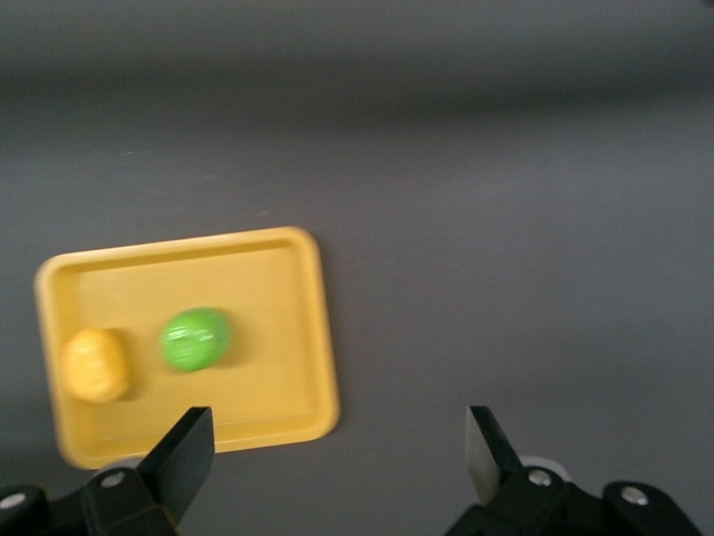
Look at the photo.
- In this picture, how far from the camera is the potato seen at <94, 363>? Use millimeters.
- 486 mm.
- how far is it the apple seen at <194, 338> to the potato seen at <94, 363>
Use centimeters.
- 11.6 cm.
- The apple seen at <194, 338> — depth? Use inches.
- 19.4 in.
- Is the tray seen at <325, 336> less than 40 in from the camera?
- Yep.
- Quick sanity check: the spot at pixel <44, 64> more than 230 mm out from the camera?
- Yep.
